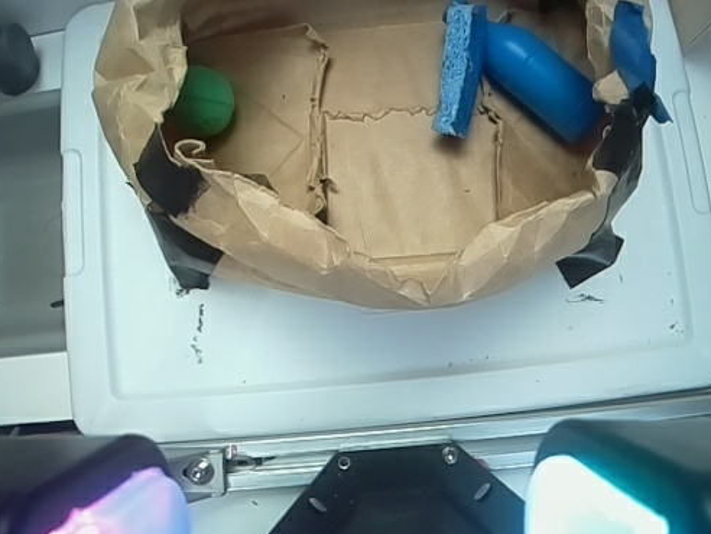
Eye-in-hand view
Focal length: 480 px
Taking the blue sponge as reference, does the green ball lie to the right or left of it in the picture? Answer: Left.
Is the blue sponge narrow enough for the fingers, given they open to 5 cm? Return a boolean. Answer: True
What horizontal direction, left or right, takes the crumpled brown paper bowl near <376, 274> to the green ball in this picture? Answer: Left.
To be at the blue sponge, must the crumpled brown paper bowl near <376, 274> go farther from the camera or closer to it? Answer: Farther.
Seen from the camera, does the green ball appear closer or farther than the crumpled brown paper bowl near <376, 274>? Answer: Farther.
